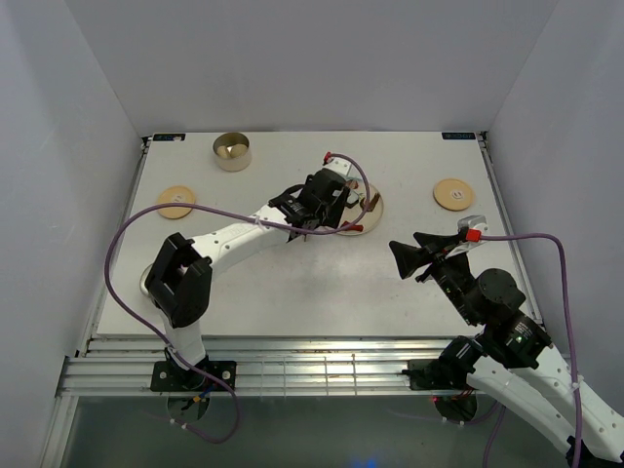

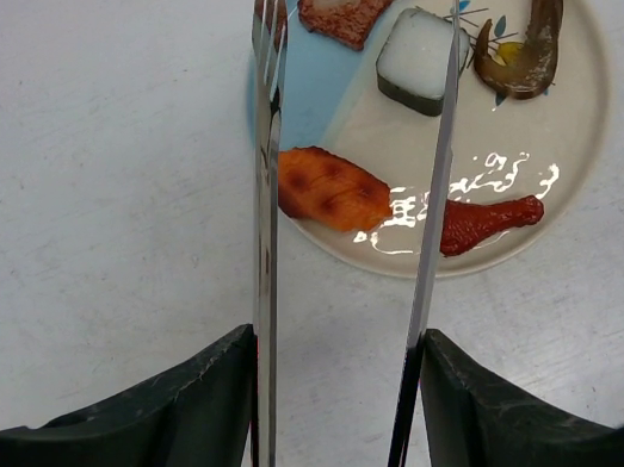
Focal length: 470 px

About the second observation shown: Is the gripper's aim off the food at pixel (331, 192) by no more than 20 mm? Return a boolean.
False

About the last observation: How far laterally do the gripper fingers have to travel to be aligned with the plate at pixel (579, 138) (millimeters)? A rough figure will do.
Right 133 mm

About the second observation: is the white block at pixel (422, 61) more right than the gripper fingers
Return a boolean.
True

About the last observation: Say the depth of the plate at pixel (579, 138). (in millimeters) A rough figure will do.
266 mm

